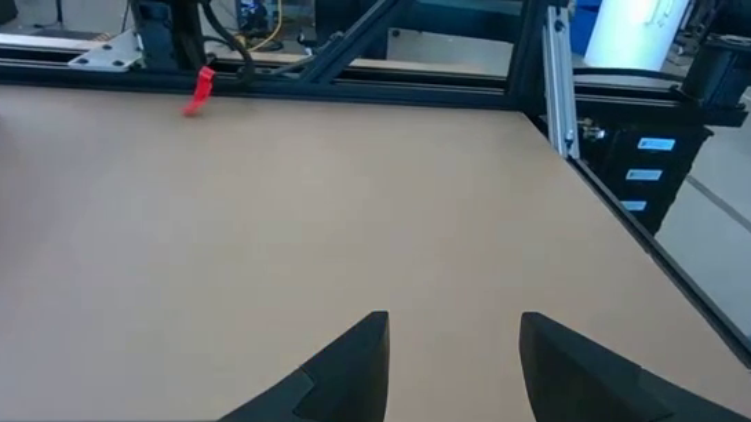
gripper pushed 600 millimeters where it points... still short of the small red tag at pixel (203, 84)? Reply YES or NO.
NO

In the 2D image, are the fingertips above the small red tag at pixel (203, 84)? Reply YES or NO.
NO

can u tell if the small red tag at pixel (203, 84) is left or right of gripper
left

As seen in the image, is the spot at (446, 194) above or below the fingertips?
above

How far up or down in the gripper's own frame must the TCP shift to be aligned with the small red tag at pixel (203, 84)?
62 millimeters up

